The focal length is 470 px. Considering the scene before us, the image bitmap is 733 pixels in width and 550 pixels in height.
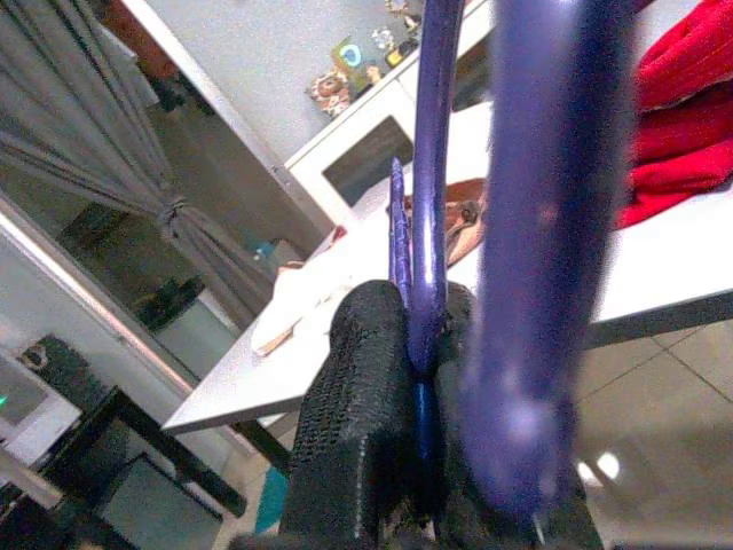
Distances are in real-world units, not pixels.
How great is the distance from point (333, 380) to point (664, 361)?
1178 millimetres

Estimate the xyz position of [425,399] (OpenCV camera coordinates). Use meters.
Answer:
(0.009, 0.019, 0.070)

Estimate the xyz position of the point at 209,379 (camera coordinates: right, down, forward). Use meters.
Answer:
(-0.241, 0.161, 0.726)

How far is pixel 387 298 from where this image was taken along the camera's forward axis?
8.0 centimetres

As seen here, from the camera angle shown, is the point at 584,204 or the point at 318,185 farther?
the point at 318,185

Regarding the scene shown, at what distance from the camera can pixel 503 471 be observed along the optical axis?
61 millimetres

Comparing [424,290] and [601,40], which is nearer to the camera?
[601,40]

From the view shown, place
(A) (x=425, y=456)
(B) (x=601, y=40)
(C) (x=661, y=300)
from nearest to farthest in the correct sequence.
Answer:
1. (B) (x=601, y=40)
2. (A) (x=425, y=456)
3. (C) (x=661, y=300)

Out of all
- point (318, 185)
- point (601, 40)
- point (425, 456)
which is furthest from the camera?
point (318, 185)

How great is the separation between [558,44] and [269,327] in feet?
2.03

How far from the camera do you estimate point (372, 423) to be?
5.9cm

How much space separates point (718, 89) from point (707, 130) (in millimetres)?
22

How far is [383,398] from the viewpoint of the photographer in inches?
2.43

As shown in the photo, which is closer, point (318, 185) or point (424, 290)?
point (424, 290)

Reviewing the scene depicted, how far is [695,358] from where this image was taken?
3.187 feet

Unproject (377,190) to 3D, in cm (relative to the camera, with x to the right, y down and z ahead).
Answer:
(3.1, -20.4, 111.2)

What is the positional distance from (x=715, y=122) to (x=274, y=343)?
1.649 feet

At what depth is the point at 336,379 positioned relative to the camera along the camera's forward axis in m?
0.07

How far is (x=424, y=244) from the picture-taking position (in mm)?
73

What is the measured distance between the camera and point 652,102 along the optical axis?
264mm

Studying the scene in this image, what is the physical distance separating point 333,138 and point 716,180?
1083 mm

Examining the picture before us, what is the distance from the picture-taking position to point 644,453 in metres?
0.91

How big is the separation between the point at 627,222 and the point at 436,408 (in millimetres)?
277
